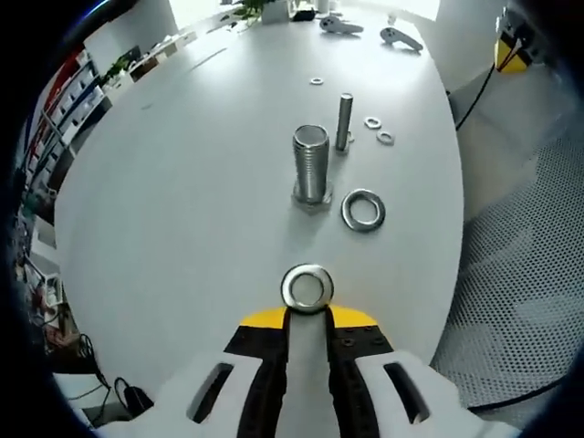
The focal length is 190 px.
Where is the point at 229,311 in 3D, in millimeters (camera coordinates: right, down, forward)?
(-57, 68, 128)

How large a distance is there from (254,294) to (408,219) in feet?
0.444

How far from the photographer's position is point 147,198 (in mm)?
172

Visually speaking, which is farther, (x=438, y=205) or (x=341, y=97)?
(x=438, y=205)

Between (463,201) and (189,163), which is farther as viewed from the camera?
(189,163)

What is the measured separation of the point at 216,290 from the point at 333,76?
312 millimetres

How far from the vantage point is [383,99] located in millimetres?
203

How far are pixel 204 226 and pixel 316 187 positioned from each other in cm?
10.3

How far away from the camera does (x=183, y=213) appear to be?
0.525 ft

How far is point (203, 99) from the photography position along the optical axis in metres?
0.235

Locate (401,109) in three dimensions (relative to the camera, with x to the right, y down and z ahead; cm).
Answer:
(12.6, -14.5, 19.5)

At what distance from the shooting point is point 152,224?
0.159m

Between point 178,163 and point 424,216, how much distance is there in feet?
0.862

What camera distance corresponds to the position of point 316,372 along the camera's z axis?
0.356 feet

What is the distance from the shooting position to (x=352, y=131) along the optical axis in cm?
18.0

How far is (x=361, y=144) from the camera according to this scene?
6.84 inches

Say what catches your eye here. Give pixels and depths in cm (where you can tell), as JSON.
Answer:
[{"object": "thin bolt", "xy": [344, 121], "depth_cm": 13.3}, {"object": "washer", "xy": [307, 286], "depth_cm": 13.2}, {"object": "thick stud", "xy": [312, 164], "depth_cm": 10.1}, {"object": "tiny rings", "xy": [374, 121]}]

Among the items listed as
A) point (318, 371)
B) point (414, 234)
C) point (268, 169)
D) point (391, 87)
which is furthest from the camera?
point (391, 87)
